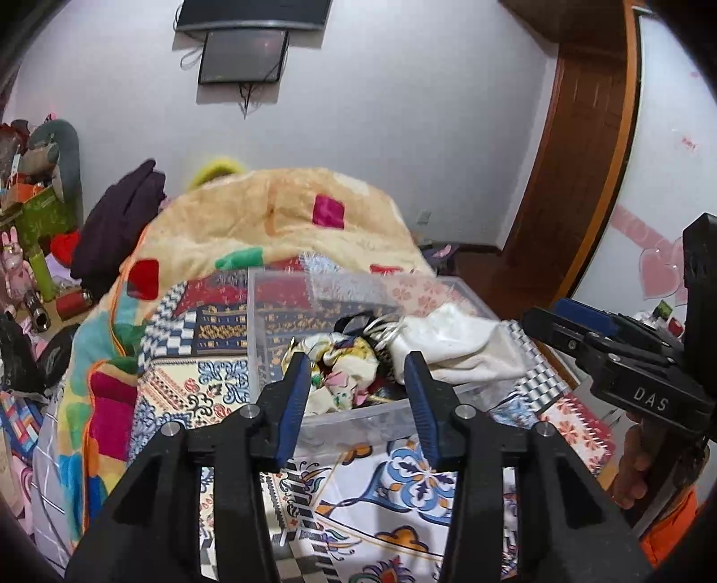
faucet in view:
no
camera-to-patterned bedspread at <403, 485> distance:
7 inches
